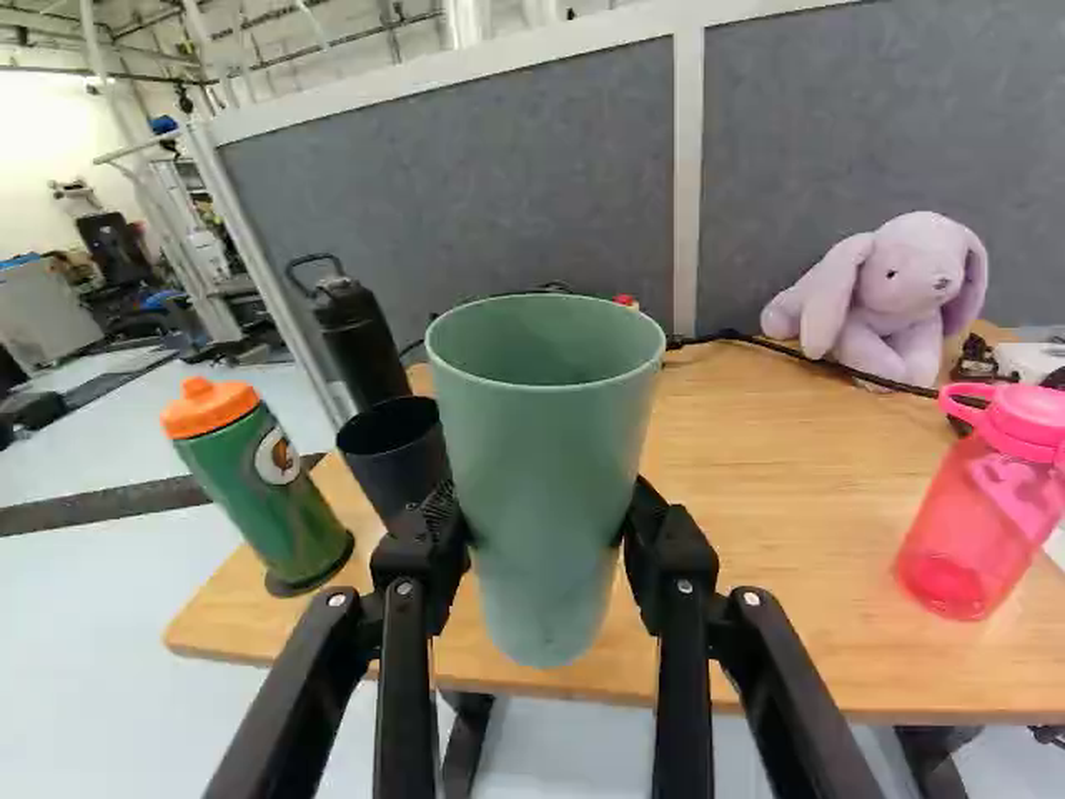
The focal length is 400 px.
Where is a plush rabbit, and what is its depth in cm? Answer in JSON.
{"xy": [901, 287], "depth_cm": 45.5}
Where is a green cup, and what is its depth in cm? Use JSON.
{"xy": [526, 500], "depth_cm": 12.7}
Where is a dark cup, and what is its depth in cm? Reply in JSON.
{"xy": [396, 475], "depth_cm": 29.8}
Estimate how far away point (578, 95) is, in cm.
59.8
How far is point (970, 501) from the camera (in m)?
0.25
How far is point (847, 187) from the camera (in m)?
0.60
